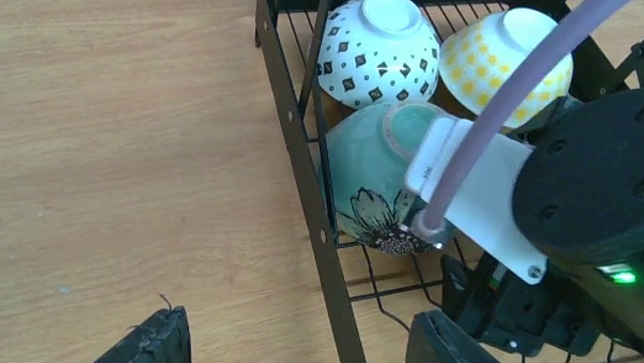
Query: My fingers vs the yellow bowl @ 479,57: how far apart, left to right? I need it in cm.
Result: Right: 14.7 cm.
Query: How much approach distance remains between the fingertips and the yellow bowl @ 479,57? I need it in cm.
Result: 33.1 cm.
